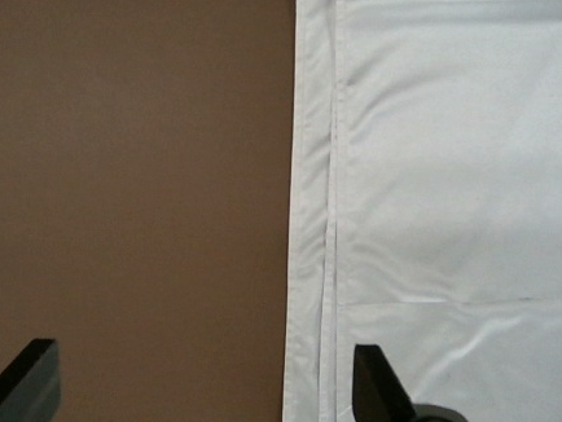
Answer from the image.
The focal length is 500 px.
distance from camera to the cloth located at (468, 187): 591 mm
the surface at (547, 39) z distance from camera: 569 mm
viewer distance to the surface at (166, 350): 605 mm
